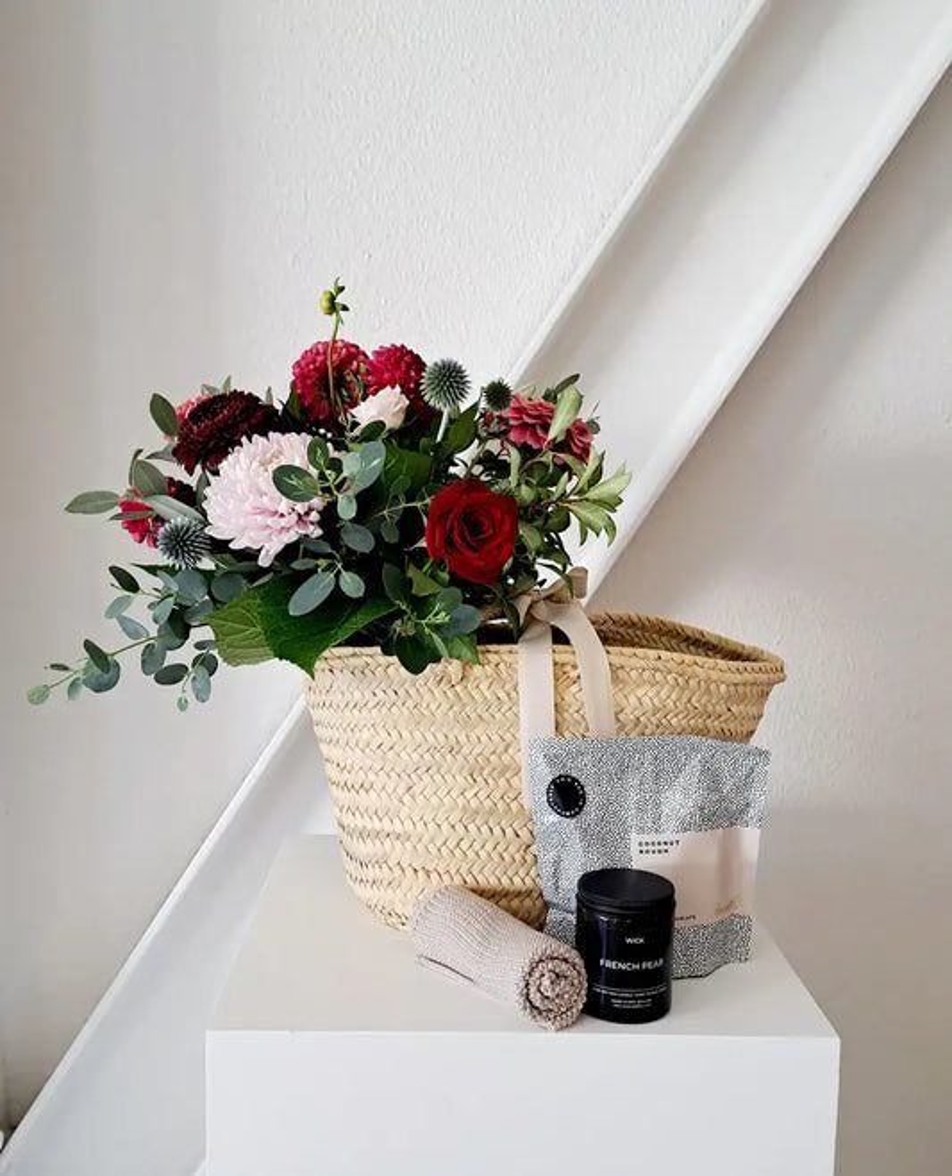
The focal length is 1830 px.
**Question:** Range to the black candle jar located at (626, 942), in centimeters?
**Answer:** Estimated at 120.6 centimeters.

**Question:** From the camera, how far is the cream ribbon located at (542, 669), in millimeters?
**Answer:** The camera is 1286 millimeters from the cream ribbon located at (542, 669).

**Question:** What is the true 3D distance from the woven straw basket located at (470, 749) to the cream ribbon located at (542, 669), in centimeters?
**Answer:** I'd say 7.9 centimeters.

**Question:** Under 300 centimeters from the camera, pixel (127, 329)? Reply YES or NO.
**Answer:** YES

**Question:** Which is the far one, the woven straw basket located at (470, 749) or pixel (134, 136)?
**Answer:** That's pixel (134, 136).

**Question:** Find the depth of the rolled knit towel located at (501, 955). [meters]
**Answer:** The camera is 1.234 meters from the rolled knit towel located at (501, 955).

